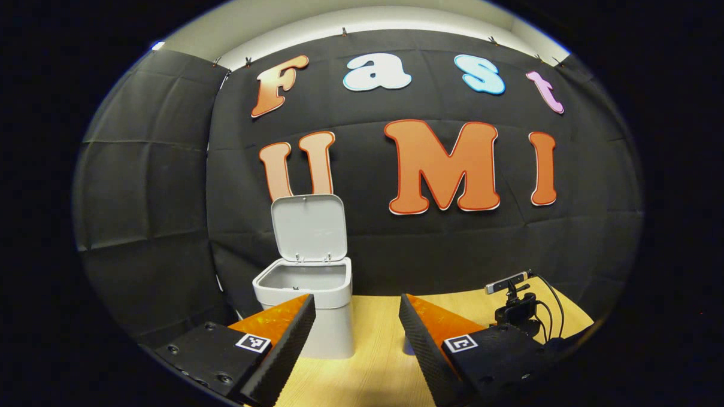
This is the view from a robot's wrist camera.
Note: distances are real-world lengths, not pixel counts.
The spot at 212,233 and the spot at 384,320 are 86.5 cm apart.
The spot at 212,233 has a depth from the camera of 69.9 cm.
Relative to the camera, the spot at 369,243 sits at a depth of 65.5 cm.
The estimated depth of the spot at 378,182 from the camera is 61.1 cm.
